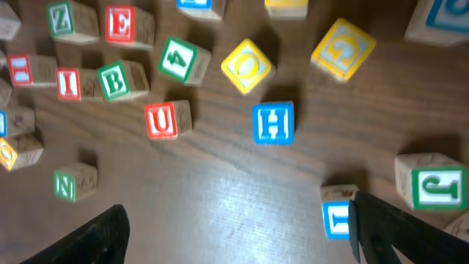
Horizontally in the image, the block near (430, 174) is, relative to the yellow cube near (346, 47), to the right.
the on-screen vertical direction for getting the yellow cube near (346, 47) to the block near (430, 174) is down
